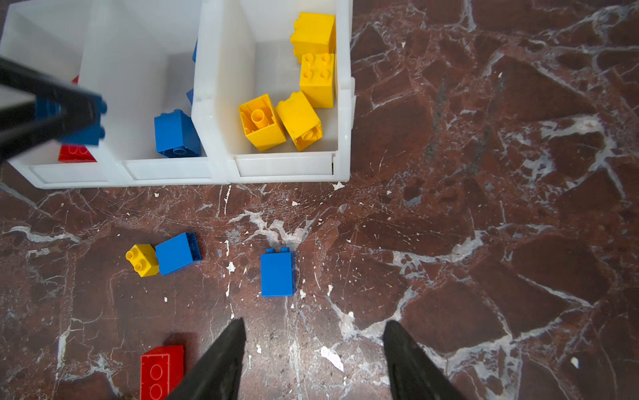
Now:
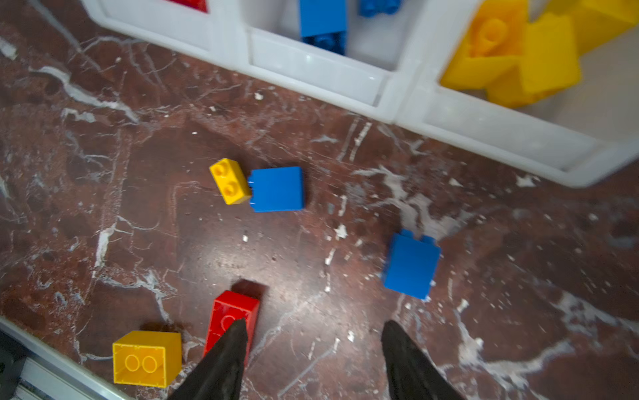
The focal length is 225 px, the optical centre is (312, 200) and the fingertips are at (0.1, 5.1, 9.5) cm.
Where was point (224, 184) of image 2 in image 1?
[136, 262]
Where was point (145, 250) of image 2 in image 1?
[94, 338]
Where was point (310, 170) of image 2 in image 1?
[200, 231]
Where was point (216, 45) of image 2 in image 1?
[110, 177]
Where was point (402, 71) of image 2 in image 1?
[209, 155]
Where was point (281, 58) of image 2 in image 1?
[148, 171]
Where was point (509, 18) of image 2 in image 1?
[262, 106]
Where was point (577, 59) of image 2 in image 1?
[314, 111]
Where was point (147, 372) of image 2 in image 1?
out of view
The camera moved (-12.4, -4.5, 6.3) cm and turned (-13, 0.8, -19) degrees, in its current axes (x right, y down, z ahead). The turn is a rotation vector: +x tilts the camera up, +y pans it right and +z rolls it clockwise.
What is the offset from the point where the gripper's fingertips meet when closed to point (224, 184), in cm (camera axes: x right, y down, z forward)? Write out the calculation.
In image 1: (136, 262)
Lens distortion: small
Without the rotation = (136, 262) rotated by (13, -0.8, 19) degrees = (130, 150)
Parallax in x = 130 - 224 = -94 px
Pixels from centre = 130 - 312 = -182 px
Depth = (focal length · move right - pixels from centre · move ahead) / parallax = (225 · (-12.4) - (-182) · 6.3) / (-94) = (-2790 - (-1146.6)) / (-94) = -1643.4 / (-94) = 17.5 cm
Right of the camera = (x - centre x) · depth / focal length = (224 - 312) · 17.5 / 225 = -6.8 cm
Down from the camera = (y - centre y) · depth / focal length = (184 - 200) · 17.5 / 225 = -1.2 cm
From the fingertips = (right, down, depth) - fingertips = (-6.8, -1.2, 17.5) - (0.1, 5.1, 9.5) = (-6.9, -6.3, 8.0) cm
Between the fingers? no
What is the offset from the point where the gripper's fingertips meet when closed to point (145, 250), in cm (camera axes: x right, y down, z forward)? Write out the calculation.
In image 1: (94, 338)
Lens distortion: small
Without the rotation = (94, 338) rotated by (13, -0.8, 19) degrees = (80, 206)
Parallax in x = 80 - 145 = -65 px
Pixels from centre = 80 - 312 = -232 px
Depth = (focal length · move right - pixels from centre · move ahead) / parallax = (225 · (-12.4) - (-232) · 6.3) / (-65) = (-2790 - (-1461.6)) / (-65) = -1328.4 / (-65) = 20.4 cm
Right of the camera ≈ -15.2 cm
Down from the camera ≈ 4.2 cm
From the fingertips = (right, down, depth) - fingertips = (-15.2, 4.2, 20.4) - (0.1, 5.1, 9.5) = (-15.3, -0.9, 10.9) cm
Between the fingers? no
